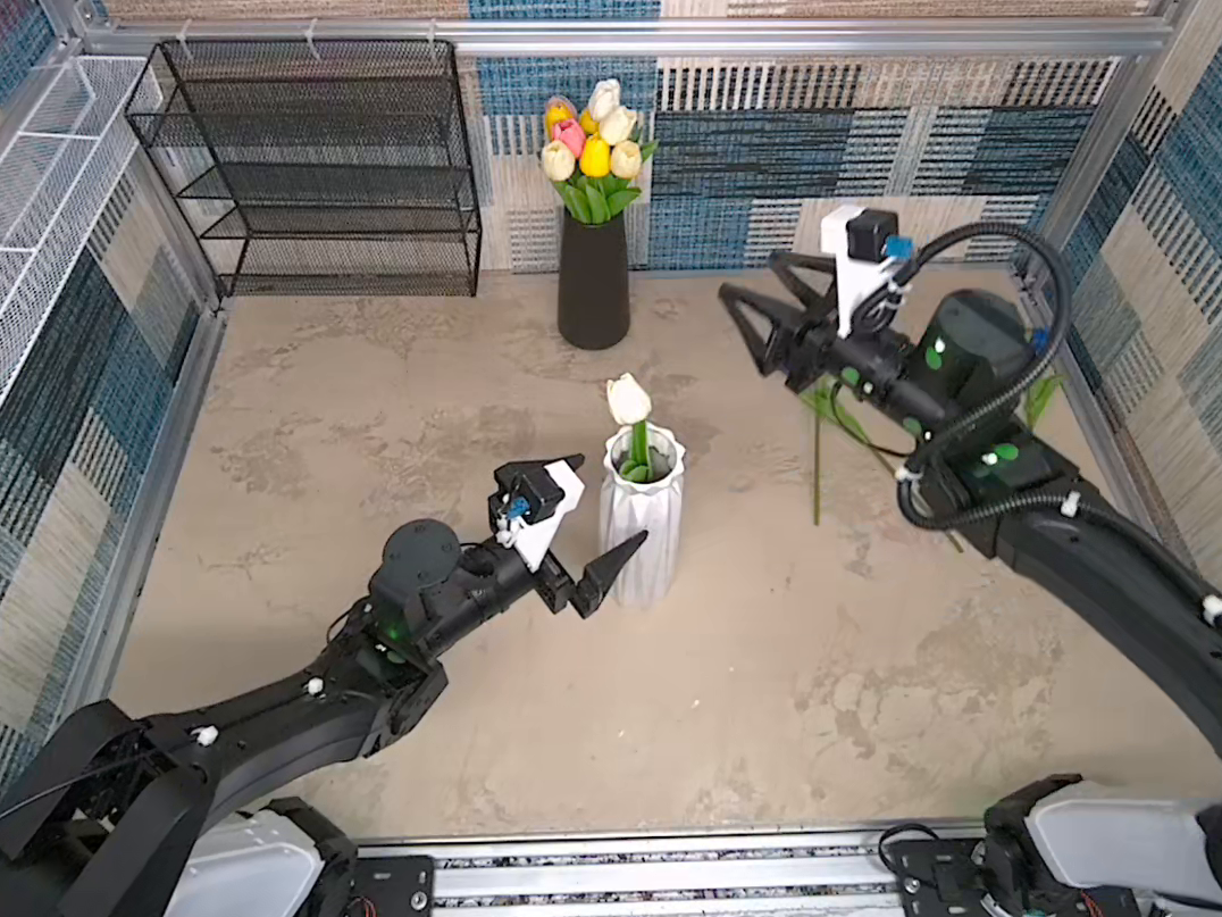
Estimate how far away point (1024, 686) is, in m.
0.871
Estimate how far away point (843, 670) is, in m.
0.881
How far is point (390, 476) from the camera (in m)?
1.027
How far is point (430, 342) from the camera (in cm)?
117.2
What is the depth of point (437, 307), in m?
1.198
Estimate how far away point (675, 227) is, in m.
1.232
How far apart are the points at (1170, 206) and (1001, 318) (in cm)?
59.9
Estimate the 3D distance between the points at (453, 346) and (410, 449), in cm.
17.7
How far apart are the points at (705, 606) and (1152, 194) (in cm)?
72.6
